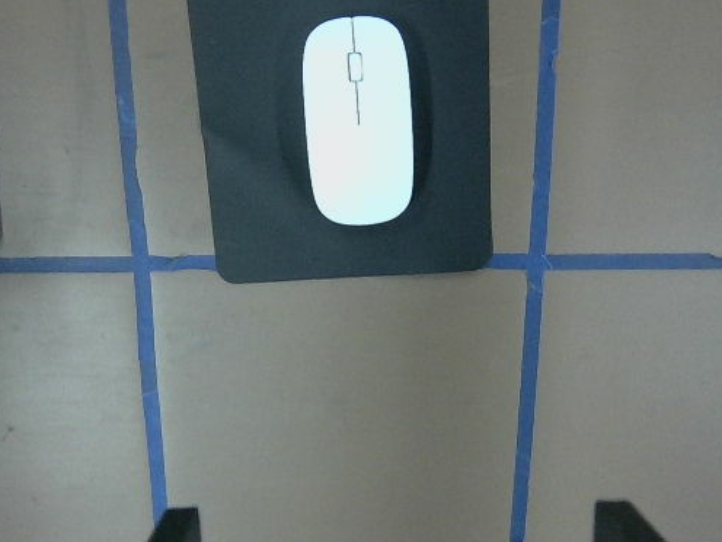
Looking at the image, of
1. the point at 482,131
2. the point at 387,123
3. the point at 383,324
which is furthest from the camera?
the point at 383,324

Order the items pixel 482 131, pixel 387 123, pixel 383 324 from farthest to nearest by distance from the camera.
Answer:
1. pixel 383 324
2. pixel 482 131
3. pixel 387 123

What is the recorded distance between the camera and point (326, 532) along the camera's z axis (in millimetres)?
454

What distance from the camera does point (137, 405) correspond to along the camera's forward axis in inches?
16.93

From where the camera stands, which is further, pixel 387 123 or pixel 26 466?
pixel 26 466

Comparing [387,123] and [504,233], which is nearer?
[387,123]

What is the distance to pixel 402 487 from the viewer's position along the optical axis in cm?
44.7

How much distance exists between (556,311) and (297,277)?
0.525 ft

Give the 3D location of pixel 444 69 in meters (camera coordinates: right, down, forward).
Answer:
(0.047, -0.114, 0.384)

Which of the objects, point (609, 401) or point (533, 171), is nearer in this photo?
point (533, 171)

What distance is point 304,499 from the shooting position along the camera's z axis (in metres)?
0.45

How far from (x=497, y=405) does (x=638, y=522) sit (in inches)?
11.93

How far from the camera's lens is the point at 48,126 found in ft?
1.27

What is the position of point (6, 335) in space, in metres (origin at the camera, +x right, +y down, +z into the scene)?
(-0.222, 0.041, 0.418)

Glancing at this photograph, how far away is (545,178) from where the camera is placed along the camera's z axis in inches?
15.72

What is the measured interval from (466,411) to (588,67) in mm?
218

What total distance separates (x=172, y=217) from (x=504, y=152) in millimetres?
199

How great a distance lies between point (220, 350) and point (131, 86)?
16.5 centimetres

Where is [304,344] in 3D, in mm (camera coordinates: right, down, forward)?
(-35, 46, 422)

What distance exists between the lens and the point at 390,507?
1.476ft

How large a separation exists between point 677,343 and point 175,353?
31.3 cm

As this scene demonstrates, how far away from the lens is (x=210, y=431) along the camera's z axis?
0.43m

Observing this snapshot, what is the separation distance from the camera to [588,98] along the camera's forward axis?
389 mm
